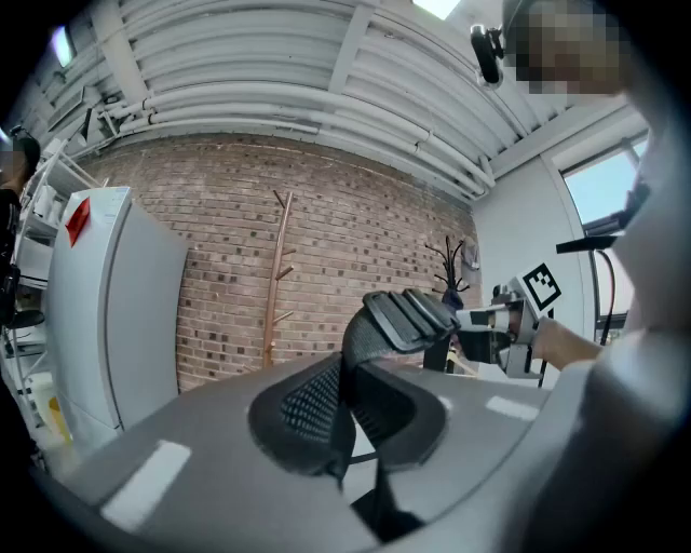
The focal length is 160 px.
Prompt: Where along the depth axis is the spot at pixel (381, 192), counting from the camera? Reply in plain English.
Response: Maybe 124.4cm.

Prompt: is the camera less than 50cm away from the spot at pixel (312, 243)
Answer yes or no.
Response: no

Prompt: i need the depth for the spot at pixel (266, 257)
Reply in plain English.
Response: I'd say 92.1cm.

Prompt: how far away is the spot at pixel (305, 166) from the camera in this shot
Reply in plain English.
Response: 108.1cm.

